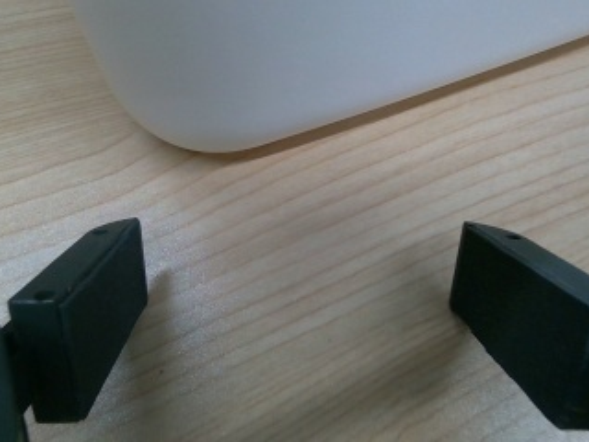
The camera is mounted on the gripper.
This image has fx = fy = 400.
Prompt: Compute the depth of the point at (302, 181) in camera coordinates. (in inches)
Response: About 4.9 in

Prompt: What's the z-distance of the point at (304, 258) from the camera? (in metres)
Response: About 0.112 m

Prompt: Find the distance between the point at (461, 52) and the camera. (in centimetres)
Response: About 12.1 cm

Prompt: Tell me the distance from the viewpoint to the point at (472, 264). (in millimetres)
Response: About 86 mm

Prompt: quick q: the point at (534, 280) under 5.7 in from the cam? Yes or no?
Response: Yes

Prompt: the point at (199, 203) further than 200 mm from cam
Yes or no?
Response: No

